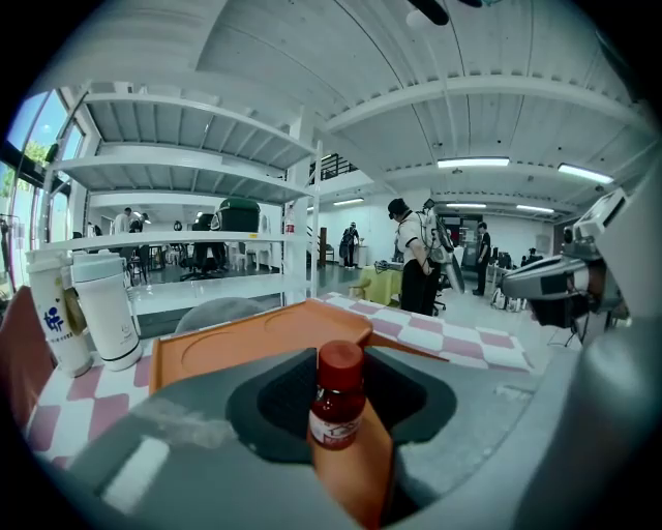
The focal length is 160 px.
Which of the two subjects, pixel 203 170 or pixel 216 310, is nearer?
pixel 216 310

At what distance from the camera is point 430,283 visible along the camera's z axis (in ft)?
5.146

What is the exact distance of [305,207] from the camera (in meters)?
1.699

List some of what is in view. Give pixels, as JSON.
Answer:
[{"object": "small bottle", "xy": [338, 405]}, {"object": "white tumbler", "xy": [54, 323]}]

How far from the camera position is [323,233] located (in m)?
4.790

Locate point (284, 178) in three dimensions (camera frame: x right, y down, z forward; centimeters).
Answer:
(-59.1, -107.0, 164.3)

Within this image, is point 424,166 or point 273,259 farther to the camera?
point 273,259

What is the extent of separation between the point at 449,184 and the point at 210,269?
218.43 inches

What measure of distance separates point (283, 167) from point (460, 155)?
10.108ft

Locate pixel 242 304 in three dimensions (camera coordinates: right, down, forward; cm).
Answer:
(-26.5, 10.2, 40.4)

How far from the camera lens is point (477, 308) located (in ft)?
7.636

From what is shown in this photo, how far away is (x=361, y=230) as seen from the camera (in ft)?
16.107

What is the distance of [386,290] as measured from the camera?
1.618 m

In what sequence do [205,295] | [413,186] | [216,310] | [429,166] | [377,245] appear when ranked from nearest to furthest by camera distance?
[216,310] < [205,295] < [429,166] < [413,186] < [377,245]

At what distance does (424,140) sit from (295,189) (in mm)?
2440

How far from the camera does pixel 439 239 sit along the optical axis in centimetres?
128.9

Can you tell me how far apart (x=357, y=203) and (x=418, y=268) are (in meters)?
4.103

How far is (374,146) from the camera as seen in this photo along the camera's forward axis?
236.0cm
